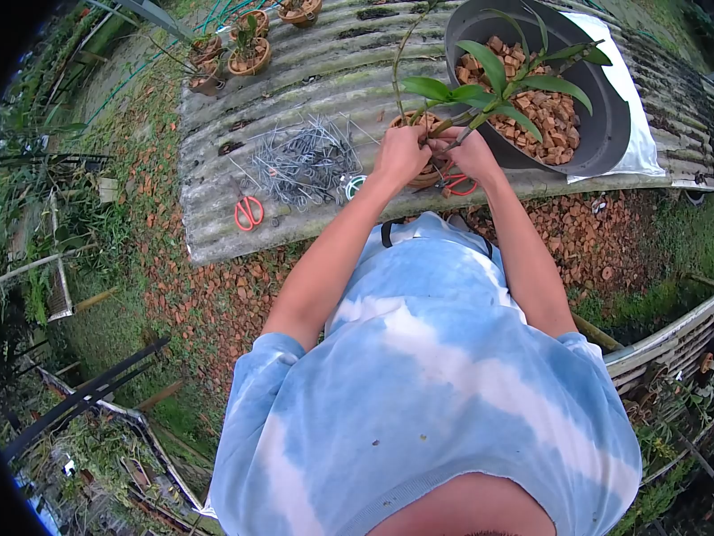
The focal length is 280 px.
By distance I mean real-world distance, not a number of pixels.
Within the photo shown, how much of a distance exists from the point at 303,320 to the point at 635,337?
2017mm

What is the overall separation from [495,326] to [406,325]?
0.325 feet

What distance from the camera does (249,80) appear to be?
0.722 meters

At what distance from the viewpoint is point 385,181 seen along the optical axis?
0.387 meters

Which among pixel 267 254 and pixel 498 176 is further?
pixel 267 254

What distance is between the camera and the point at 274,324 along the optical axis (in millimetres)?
348

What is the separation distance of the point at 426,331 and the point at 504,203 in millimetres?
255

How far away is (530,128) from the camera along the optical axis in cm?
24.6

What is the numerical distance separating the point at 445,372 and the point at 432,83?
1.039ft

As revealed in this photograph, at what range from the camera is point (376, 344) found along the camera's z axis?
23.4 centimetres

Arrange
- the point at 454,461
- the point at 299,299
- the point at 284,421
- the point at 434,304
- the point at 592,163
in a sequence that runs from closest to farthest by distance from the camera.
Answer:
the point at 454,461 → the point at 284,421 → the point at 434,304 → the point at 299,299 → the point at 592,163

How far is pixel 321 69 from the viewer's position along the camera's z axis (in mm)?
700

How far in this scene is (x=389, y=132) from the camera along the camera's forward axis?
1.297 feet

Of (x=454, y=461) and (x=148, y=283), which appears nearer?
(x=454, y=461)

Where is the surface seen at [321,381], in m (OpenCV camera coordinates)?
(-0.032, 0.097, 0.224)

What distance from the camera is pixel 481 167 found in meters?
0.390

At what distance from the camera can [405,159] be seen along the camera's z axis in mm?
387

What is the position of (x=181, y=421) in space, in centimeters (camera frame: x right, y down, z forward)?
(-150.4, 124.0, 167.5)

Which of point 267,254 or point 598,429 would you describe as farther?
point 267,254

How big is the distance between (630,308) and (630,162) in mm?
1212

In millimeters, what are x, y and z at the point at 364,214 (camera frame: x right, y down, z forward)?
(11, -76, 382)

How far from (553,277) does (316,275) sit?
13.34 inches

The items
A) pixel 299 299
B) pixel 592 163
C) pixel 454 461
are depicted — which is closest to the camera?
pixel 454 461
